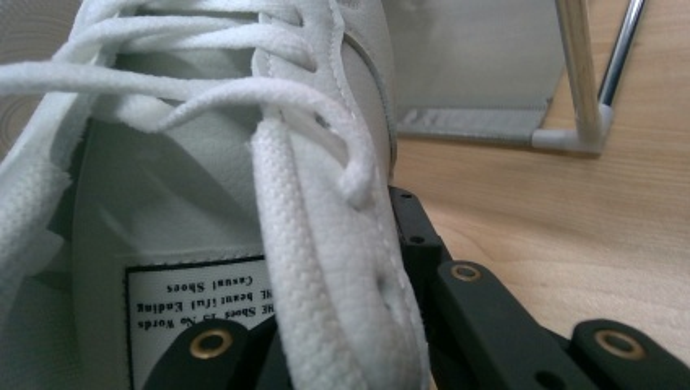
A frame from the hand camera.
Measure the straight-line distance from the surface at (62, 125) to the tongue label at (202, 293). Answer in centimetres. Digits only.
5.2
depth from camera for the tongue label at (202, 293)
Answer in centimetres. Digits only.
9.7
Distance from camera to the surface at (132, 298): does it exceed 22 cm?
No
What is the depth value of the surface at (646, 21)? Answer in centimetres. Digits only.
22.3
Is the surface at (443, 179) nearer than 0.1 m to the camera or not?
No
